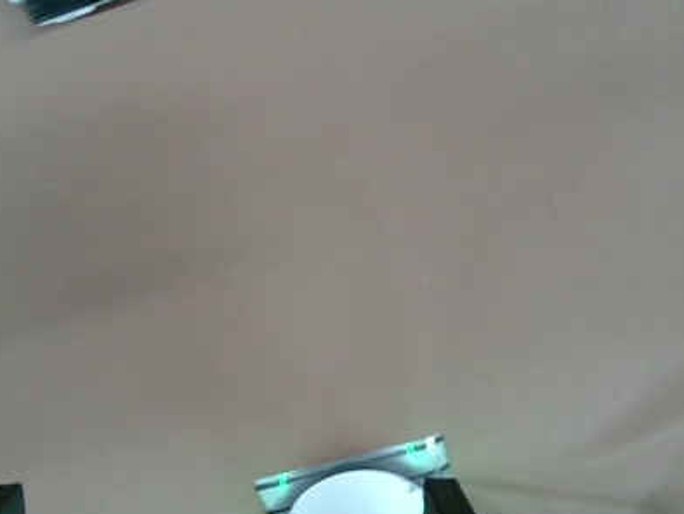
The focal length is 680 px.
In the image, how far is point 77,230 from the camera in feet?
1.75

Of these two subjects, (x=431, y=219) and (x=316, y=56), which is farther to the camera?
(x=431, y=219)

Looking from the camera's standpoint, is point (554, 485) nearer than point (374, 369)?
No

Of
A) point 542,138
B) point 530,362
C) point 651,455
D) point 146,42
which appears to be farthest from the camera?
point 651,455

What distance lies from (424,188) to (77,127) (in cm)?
27.9

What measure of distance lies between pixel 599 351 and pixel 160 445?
42.7cm

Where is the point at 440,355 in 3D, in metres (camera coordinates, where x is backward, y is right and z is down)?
(-0.637, 0.089, 0.090)

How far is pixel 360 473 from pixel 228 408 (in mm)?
150

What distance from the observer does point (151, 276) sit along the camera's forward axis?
0.56 m

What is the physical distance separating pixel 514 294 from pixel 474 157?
0.453 feet

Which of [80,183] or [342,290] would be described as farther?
[342,290]

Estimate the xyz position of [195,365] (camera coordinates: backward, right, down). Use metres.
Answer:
(-0.607, -0.134, 0.099)

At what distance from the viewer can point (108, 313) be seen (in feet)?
1.87

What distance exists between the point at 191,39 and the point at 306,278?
0.22m

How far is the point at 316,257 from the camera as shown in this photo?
573 millimetres

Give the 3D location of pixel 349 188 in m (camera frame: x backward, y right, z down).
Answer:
(-0.549, 0.005, -0.056)

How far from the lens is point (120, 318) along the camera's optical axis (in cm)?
57.4

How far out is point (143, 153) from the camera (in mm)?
513

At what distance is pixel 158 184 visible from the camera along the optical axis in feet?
1.72

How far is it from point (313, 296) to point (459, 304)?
0.13 metres

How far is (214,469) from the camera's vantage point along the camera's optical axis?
0.67 meters

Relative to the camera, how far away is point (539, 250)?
0.60 meters

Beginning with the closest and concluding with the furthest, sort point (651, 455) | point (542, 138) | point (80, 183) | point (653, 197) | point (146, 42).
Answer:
point (146, 42) → point (80, 183) → point (542, 138) → point (653, 197) → point (651, 455)
